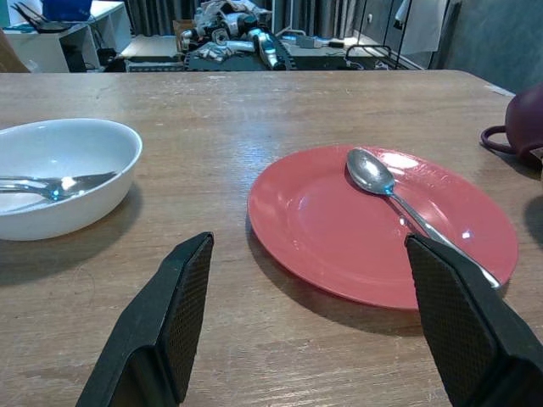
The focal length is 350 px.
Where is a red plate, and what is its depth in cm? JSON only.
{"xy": [382, 222], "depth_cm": 26.8}
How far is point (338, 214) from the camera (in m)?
0.272
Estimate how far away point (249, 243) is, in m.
0.248
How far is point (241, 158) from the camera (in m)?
0.358
